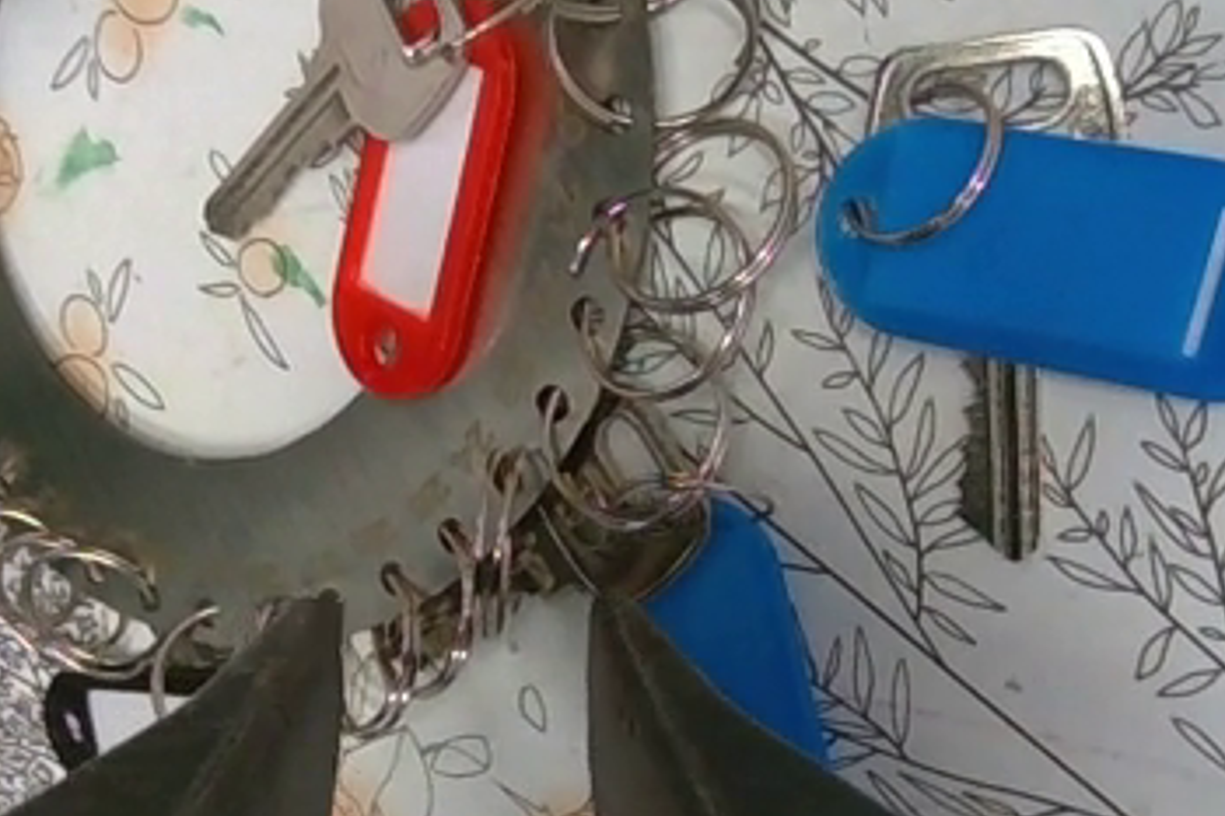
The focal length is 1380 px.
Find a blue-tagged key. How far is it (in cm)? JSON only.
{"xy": [1114, 260], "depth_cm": 12.9}
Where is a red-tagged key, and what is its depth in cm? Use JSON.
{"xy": [428, 215], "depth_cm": 16.4}
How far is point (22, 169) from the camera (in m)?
0.208
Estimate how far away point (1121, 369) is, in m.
0.131
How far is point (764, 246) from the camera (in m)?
0.150
